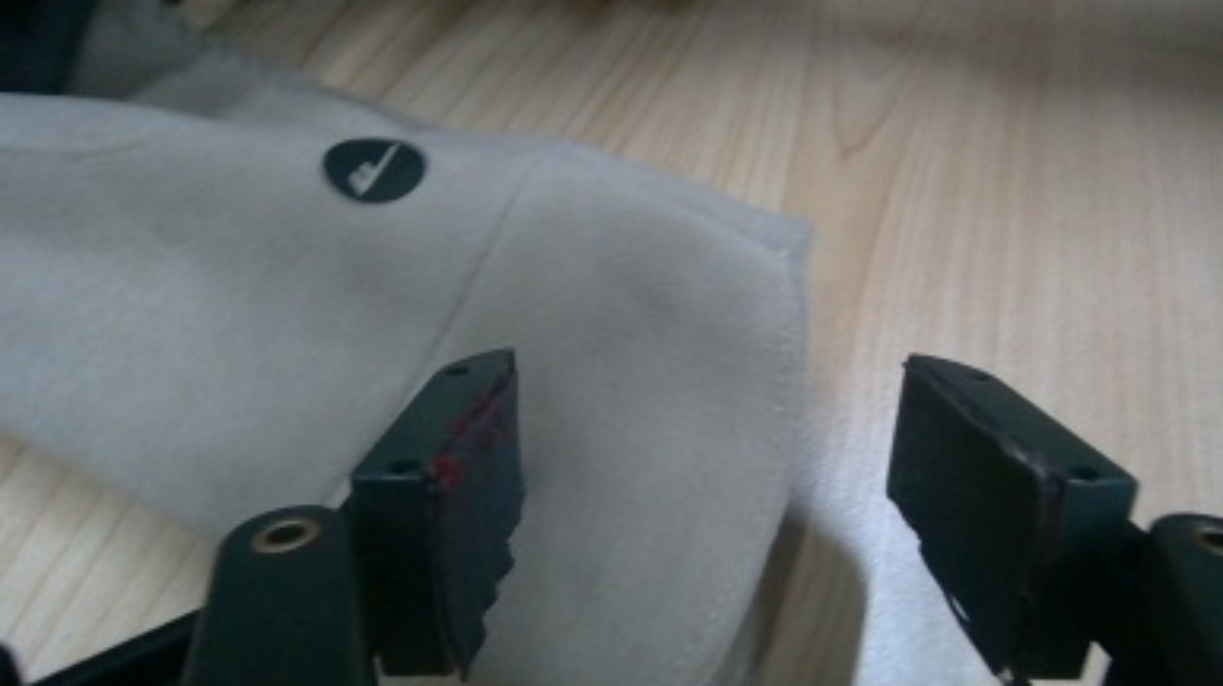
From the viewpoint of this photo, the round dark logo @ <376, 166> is 0.103 m away.
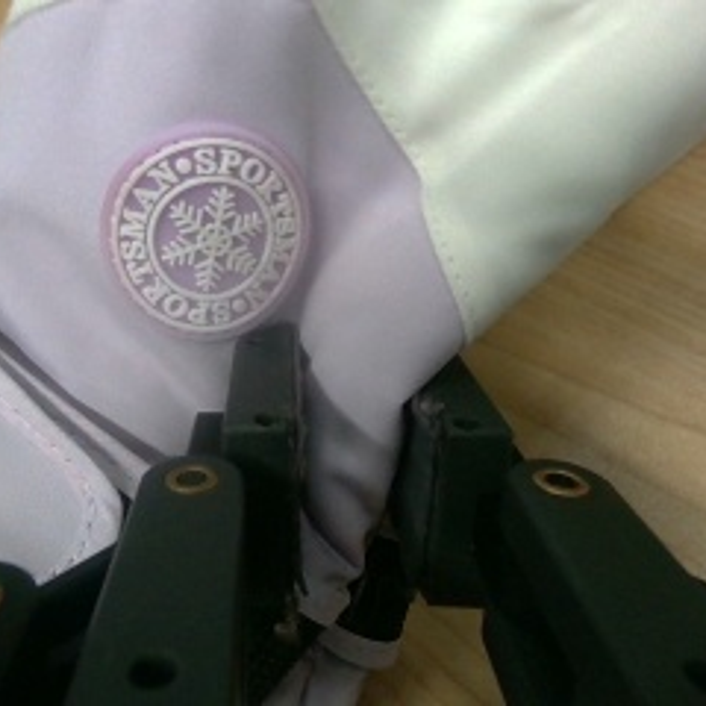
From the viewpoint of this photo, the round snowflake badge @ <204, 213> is 0.084 m away.
